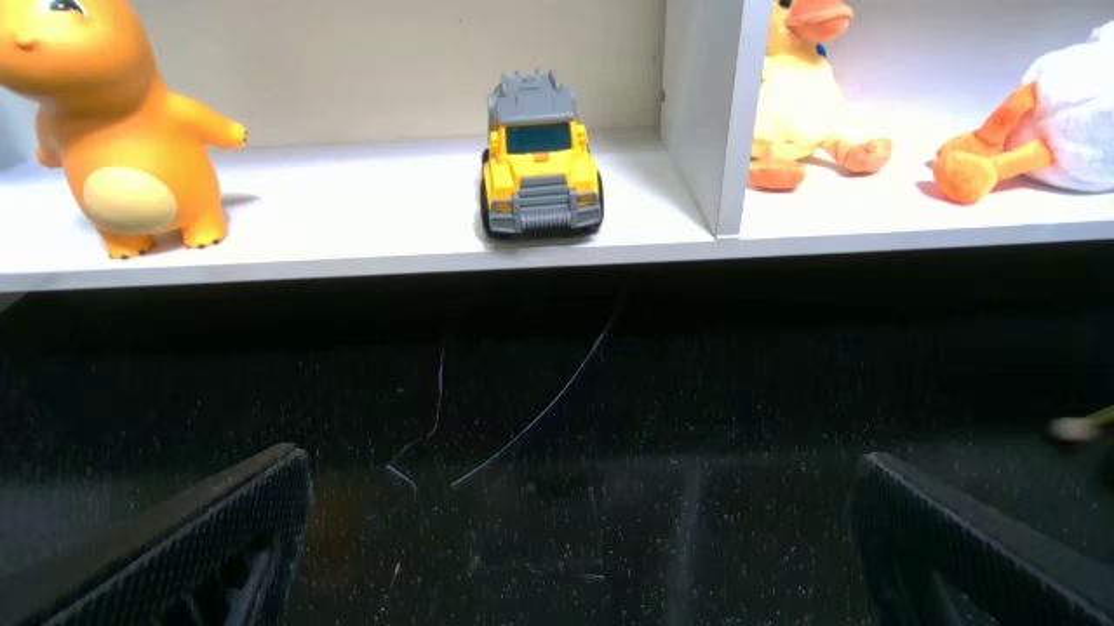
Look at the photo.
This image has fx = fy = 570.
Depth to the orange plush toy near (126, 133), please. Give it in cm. 27.5 centimeters.
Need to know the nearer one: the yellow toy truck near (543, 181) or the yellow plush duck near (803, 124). The yellow toy truck.
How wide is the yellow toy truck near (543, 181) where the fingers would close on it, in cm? 5.4 centimeters.
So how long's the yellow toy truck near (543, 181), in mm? 83 millimeters.
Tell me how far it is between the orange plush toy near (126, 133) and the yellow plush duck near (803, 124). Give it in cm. 37.3 centimeters.
